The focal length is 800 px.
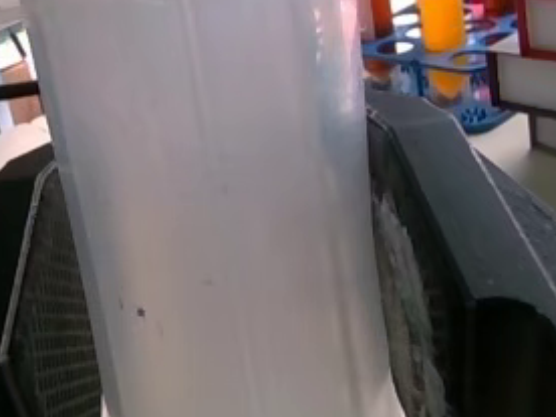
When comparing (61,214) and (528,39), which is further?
(528,39)

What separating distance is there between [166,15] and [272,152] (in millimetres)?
17

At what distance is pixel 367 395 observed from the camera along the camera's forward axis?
9.3 cm

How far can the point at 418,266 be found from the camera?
0.07m

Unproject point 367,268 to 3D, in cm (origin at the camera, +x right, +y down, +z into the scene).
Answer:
(0.9, 0.6, 8.8)

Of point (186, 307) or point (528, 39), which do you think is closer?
point (186, 307)

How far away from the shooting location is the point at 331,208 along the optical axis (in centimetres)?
8.3

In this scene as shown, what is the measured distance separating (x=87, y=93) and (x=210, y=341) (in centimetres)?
2.9

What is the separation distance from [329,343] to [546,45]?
41.1cm

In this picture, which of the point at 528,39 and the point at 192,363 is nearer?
the point at 192,363

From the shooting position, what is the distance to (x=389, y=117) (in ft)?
0.28

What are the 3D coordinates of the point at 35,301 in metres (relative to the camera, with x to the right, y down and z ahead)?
(-0.022, 0.009, 0.073)

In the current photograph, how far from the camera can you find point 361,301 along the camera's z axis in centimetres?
8.9

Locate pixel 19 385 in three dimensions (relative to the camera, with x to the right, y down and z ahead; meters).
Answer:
(-0.021, 0.014, 0.063)

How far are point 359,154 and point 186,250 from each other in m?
0.02

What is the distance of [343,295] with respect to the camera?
0.286ft

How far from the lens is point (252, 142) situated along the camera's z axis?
0.255ft

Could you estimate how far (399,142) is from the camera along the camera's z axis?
82 mm

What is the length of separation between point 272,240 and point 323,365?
1.6 cm

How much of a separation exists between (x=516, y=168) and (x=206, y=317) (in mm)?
424

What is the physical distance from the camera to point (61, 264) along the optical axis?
0.273 feet
